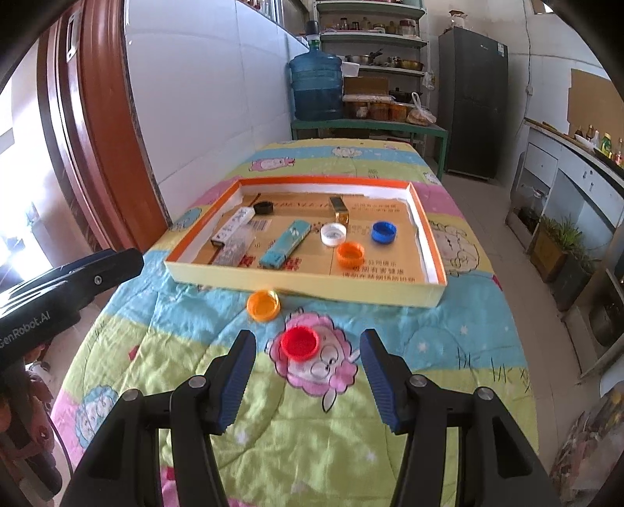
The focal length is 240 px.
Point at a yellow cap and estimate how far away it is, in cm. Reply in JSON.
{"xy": [263, 307], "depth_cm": 22.3}
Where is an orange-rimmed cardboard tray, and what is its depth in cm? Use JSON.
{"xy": [404, 272], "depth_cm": 24.5}
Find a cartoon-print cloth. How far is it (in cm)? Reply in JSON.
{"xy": [308, 439], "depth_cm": 13.8}
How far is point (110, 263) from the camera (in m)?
0.105
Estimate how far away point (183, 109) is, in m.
0.340
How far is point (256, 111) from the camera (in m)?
0.660
